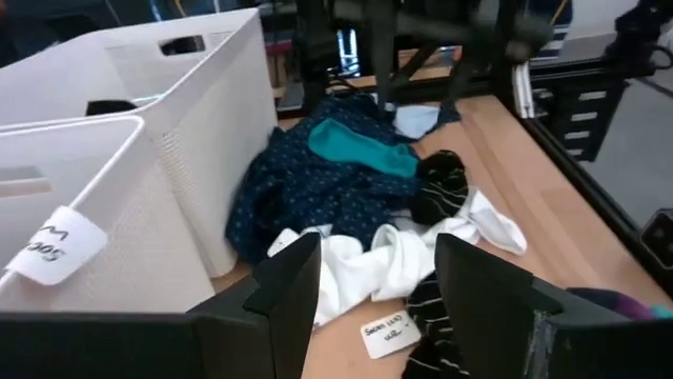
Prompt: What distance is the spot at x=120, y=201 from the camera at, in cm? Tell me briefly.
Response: 21.1 centimeters, roughly.

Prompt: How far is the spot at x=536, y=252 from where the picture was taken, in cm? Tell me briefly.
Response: About 37.8 centimeters from the camera.

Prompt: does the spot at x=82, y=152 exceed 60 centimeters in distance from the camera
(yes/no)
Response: No

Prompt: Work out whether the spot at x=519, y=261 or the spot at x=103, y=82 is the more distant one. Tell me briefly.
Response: The spot at x=103, y=82, it's more distant.

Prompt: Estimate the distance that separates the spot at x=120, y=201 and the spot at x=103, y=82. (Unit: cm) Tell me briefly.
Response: ~54.2 centimeters

